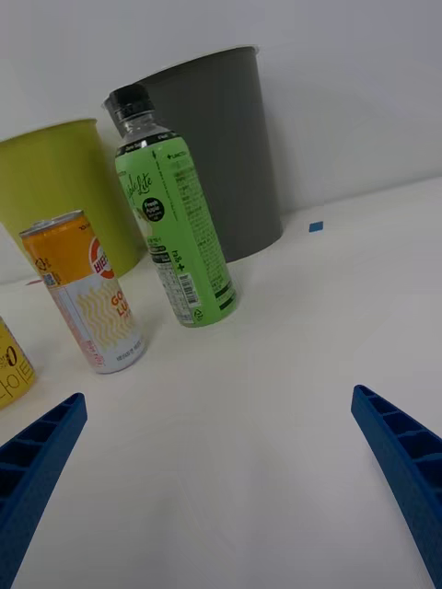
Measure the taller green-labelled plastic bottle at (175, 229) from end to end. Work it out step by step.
Physical span ≈ 20.6 cm
Endpoints: (128, 85), (207, 324)
Apparent span = √((207 − 128)² + (324 − 85)²) = 252 px
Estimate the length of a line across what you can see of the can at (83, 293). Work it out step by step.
Physical span ≈ 5.1 cm
Endpoints: (58, 307), (115, 277)
Apparent span = √((115 − 58)² + (307 − 277)²) = 64 px
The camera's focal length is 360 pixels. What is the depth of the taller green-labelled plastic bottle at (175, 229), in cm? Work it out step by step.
Distance from the camera = focal length × physical span / apparent span = 360 × 20.6 / 252 = 29.4 cm
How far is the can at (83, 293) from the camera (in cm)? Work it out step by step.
Distance from the camera = focal length × physical span / apparent span = 360 × 5.1 / 64 = 28.7 cm
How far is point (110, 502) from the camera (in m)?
0.195
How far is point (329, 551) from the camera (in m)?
0.142
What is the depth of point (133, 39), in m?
0.521
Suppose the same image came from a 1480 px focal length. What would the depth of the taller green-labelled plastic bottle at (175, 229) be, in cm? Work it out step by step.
Distance from the camera = focal length × physical span / apparent span = 1480 × 20.6 / 252 = 121.0 cm
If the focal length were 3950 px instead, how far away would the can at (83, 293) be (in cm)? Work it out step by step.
Distance from the camera = focal length × physical span / apparent span = 3950 × 5.1 / 64 = 314.8 cm
